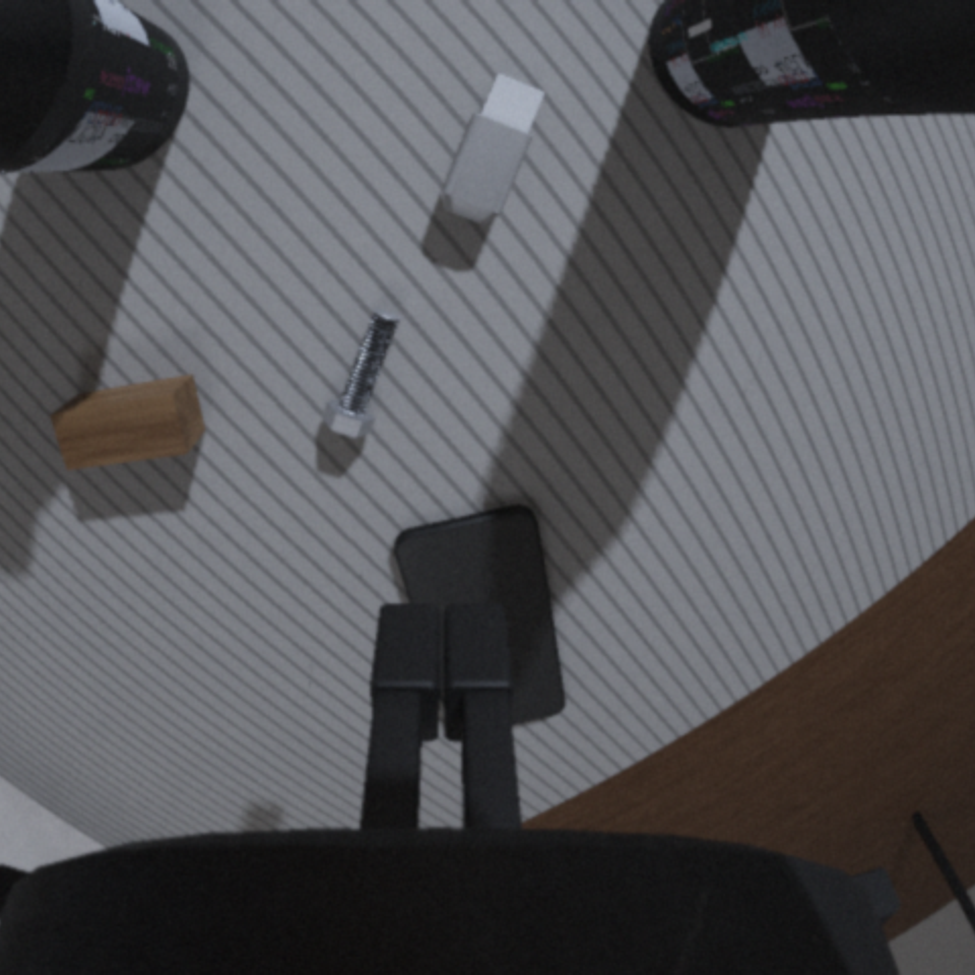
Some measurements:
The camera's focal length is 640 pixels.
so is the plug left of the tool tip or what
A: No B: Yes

A

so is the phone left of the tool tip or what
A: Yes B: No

B

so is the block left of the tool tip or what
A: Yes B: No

A

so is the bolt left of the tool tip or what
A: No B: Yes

B

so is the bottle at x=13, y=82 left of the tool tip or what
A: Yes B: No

A

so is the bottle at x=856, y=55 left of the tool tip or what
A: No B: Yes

A

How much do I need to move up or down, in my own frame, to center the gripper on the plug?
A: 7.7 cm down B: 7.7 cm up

B

